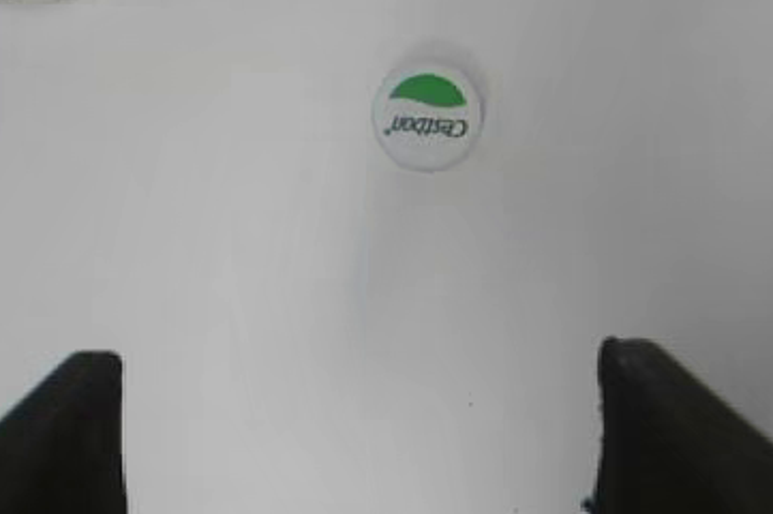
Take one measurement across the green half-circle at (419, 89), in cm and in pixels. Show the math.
Real span: about 1.8 cm
Edge pixels: (395, 89), (459, 89)
Span in the image = 459 - 395 = 64 px
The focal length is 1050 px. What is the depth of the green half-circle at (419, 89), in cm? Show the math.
Depth = focal length * real span / span in the image = 1050 * 1.8 / 64 = 29.5 cm
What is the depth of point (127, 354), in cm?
31.7
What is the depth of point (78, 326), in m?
0.318
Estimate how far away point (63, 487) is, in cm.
9.9
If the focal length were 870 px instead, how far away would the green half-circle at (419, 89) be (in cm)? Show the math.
Depth = focal length * real span / span in the image = 870 * 1.8 / 64 = 24.5 cm
